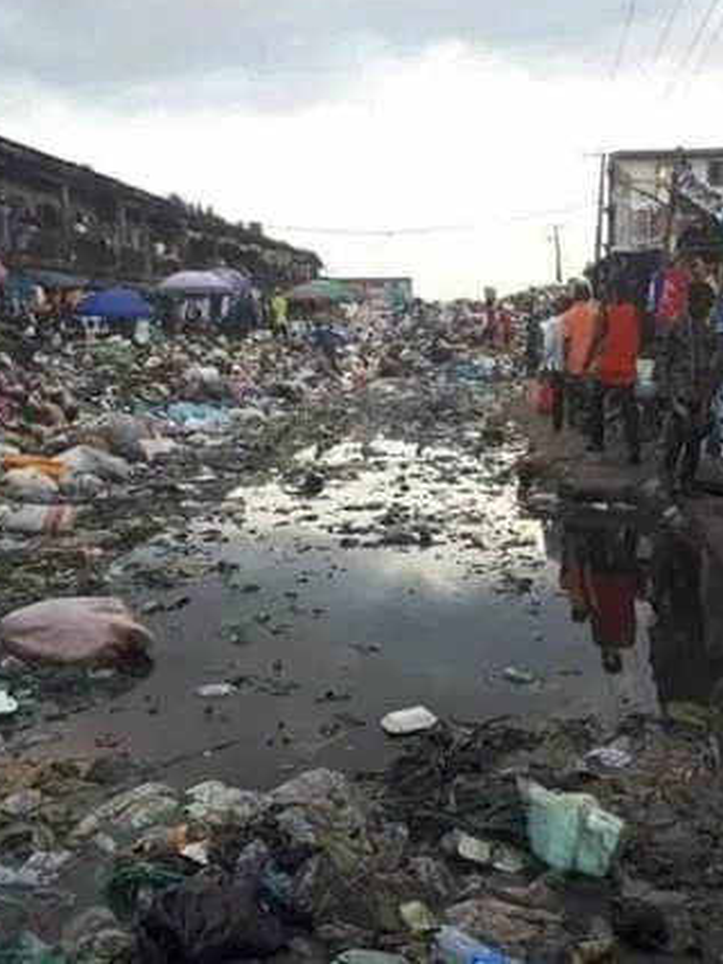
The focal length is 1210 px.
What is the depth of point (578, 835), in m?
3.574
